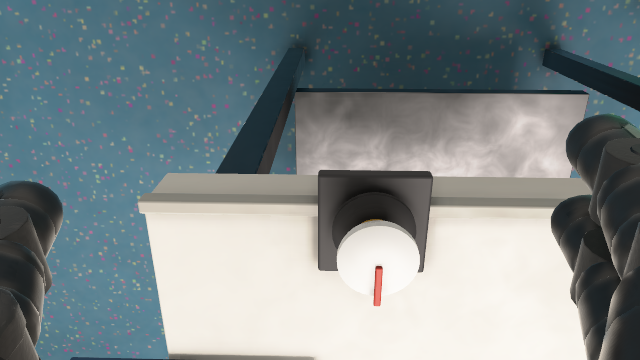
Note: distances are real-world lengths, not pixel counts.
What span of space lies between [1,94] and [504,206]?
1.213 metres

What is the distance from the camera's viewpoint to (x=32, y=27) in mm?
1060

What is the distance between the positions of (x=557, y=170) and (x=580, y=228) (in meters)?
0.909

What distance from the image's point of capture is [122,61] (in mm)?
1085

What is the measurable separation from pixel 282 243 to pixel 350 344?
9.8cm

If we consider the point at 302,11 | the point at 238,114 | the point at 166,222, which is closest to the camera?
the point at 166,222

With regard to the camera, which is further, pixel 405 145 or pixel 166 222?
pixel 405 145

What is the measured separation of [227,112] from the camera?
44.32 inches

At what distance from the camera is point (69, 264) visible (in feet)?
4.310

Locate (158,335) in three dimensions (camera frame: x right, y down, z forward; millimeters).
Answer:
(-473, 456, 1406)

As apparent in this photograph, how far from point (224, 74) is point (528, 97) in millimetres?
641

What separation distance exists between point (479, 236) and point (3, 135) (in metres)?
1.229

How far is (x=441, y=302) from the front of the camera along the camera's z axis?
1.108 feet

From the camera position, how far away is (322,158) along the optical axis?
0.940m

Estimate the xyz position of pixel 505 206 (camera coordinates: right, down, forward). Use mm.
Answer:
(115, 16, 298)

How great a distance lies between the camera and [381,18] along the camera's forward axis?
1031 millimetres

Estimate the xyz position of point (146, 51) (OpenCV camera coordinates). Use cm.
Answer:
(-38.8, -28.8, 107.4)

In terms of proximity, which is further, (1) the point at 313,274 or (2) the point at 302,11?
(2) the point at 302,11

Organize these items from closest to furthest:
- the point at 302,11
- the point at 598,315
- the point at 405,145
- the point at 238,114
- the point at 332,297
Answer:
the point at 598,315 → the point at 332,297 → the point at 405,145 → the point at 302,11 → the point at 238,114

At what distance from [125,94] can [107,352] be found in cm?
80.7

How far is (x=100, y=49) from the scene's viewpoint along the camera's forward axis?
1075 millimetres

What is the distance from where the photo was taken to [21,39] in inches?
42.19

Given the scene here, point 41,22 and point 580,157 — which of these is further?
point 41,22
